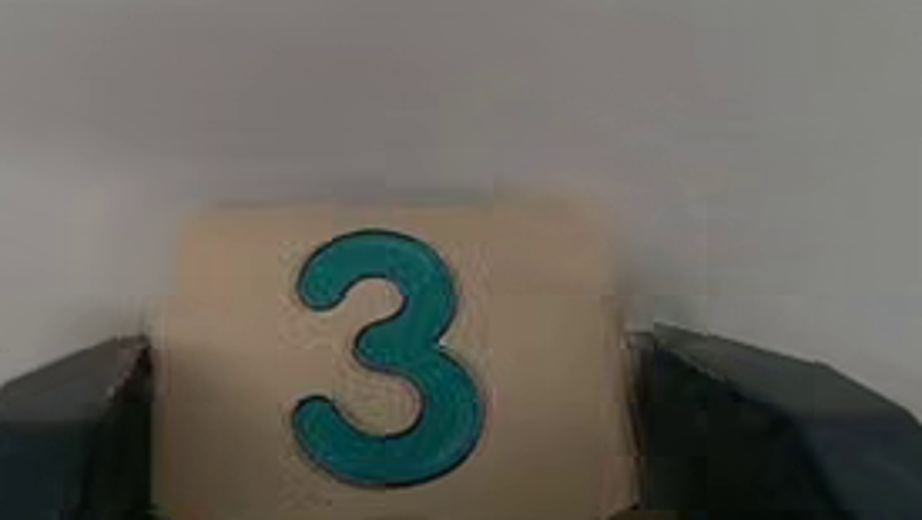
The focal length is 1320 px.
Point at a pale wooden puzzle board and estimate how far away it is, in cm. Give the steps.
Position in the image: (534, 333)
Endpoints: (159, 384), (624, 370)
Size in the image = √((624 − 159)² + (384 − 370)²) = 465 px
Real size ≈ 3.4 cm
Distance from the camera = focal length × real size / size in the image = 1320 × 3.4 / 465 = 9.7 cm
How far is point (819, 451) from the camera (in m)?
0.072
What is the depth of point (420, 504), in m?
0.093
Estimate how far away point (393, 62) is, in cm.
12.0
